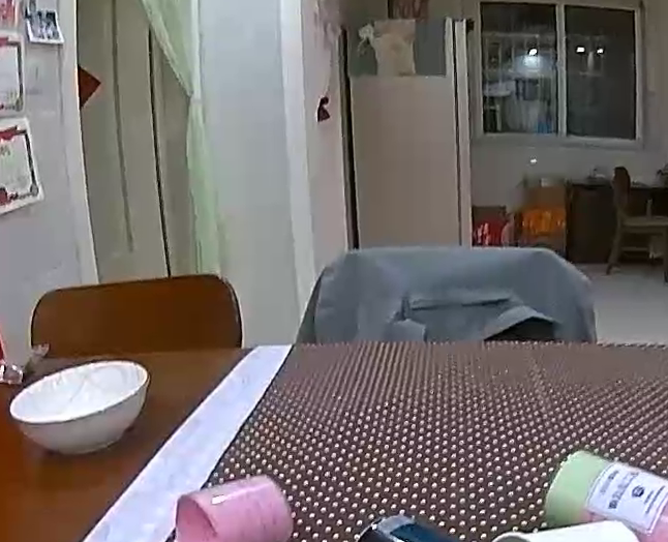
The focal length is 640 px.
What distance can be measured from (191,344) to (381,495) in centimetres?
65.5

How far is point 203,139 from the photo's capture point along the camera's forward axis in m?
2.401

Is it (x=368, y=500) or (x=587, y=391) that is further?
(x=587, y=391)

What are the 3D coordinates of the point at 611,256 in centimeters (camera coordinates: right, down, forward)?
(197.0, -16.5, 426.9)

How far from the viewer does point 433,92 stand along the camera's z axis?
384.6cm

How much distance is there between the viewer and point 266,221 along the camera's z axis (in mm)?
2555

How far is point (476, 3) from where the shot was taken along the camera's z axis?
15.573 ft

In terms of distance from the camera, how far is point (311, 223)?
8.515ft

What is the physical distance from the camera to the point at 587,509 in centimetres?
38.6

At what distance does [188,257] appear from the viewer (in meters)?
2.551

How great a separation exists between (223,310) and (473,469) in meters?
0.643

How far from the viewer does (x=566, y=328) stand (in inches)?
41.29

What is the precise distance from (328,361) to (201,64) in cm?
193.7

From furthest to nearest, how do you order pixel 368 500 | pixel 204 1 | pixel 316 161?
pixel 316 161 > pixel 204 1 > pixel 368 500

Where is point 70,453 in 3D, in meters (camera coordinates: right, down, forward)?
(-0.295, 0.184, 0.638)

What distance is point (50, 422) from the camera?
24.06 inches

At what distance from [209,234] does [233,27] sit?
0.839 meters

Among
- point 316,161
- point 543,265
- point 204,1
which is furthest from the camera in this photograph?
point 316,161

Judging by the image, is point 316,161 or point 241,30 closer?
point 241,30

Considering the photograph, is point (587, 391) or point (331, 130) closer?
point (587, 391)

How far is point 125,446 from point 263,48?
2076 mm

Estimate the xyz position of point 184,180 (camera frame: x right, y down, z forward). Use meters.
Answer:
(-0.595, -0.374, 2.480)

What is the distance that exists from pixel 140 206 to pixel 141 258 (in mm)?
209
